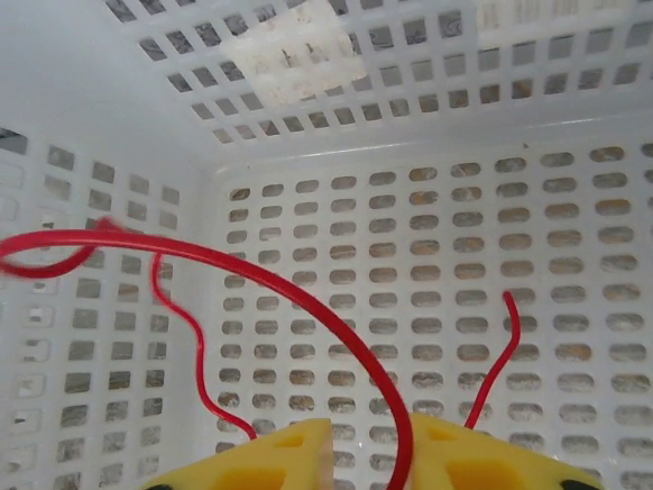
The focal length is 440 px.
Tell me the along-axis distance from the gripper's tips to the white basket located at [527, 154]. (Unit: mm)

88 mm.

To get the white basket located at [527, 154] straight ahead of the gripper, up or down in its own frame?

Up.

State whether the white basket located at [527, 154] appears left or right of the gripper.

Right.

